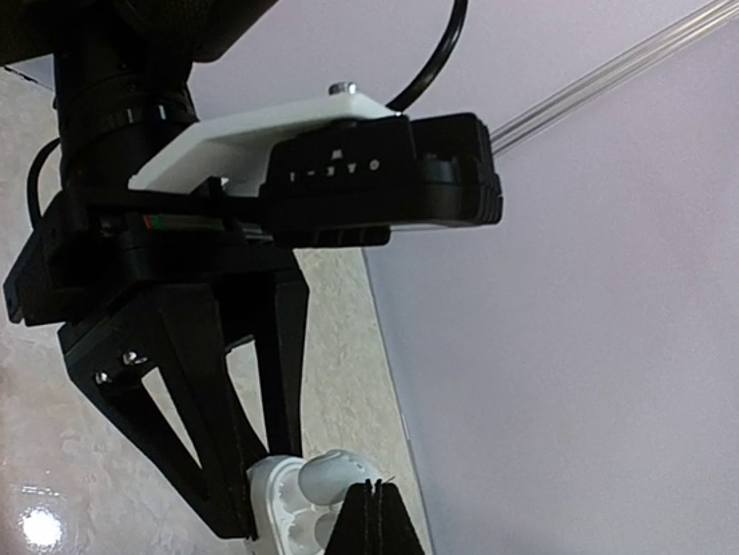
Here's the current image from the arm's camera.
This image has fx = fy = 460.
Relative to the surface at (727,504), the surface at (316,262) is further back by 32 cm.
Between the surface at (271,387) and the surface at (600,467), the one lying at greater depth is the surface at (600,467).
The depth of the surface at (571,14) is 54 cm.
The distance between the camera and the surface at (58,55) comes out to 14 cm.
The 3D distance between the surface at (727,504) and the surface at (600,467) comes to 19 cm.
